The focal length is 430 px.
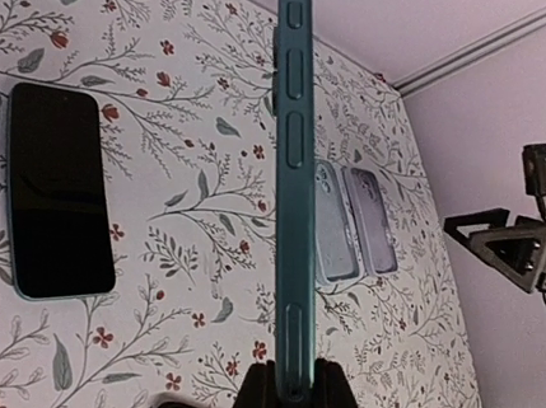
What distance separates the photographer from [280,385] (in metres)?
0.079

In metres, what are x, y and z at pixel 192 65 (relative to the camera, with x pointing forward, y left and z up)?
(0.411, 0.081, 0.137)

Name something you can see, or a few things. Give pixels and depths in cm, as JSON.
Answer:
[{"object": "teal-cased phone", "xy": [295, 155], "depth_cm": 8.2}]

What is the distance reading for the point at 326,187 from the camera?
0.518m

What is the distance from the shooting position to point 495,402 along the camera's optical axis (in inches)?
28.48

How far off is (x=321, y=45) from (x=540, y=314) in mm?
630

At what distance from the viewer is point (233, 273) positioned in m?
0.370

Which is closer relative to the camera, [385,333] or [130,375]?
[130,375]

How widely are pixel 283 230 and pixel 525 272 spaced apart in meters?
0.359

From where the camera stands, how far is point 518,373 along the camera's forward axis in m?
0.702

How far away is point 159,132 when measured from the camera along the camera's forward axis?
1.163ft

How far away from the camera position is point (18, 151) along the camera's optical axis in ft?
0.804

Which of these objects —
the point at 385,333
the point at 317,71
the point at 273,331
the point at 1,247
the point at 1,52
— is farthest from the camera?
the point at 317,71

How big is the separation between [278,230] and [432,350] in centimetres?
61.9

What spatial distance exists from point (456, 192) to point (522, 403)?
17.79 inches

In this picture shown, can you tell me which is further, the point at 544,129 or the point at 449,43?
the point at 449,43

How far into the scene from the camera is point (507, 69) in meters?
0.760

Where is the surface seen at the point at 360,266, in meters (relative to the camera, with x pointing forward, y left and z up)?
(0.510, -0.104, -0.076)
